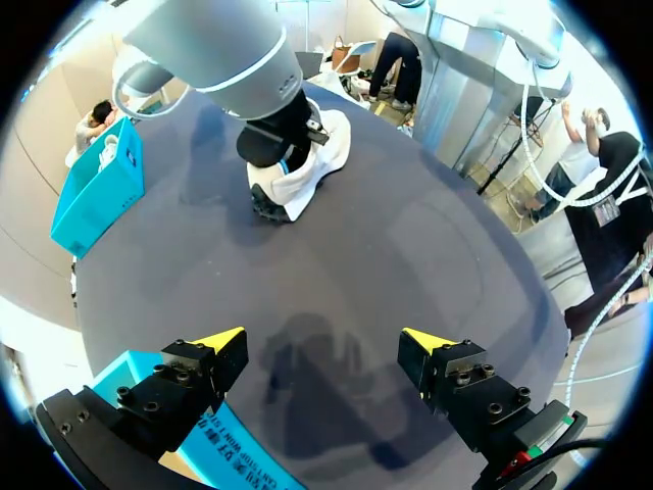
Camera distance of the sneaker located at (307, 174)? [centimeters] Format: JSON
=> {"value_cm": 31.3}
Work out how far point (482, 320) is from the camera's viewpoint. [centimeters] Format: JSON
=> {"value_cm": 28.7}
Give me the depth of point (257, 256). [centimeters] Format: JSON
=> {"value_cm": 32.5}
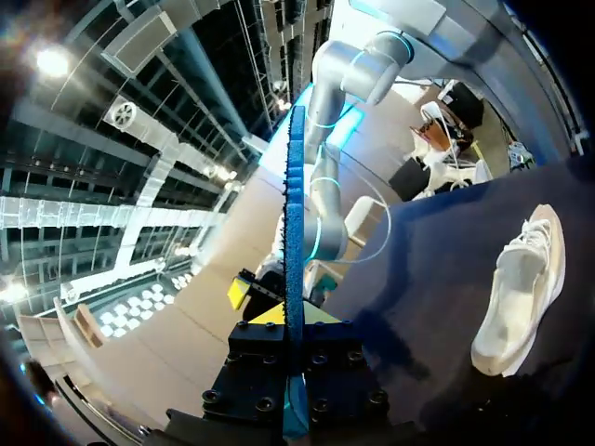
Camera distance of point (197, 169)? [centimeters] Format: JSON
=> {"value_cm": 495.8}
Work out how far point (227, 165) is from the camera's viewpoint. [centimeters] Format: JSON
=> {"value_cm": 642.1}
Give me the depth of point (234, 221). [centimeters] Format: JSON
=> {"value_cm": 251.7}
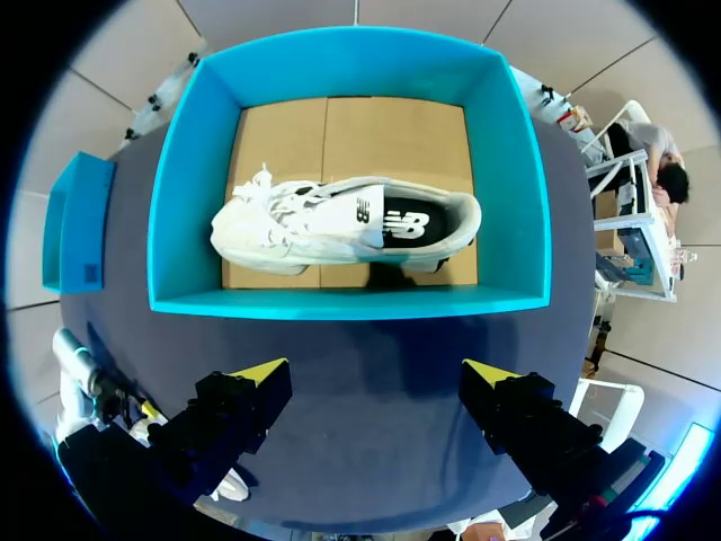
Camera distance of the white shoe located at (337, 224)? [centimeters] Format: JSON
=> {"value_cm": 18.9}
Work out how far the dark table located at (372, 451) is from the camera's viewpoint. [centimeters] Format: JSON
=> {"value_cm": 31.4}
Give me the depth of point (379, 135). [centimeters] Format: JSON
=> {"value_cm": 28.7}
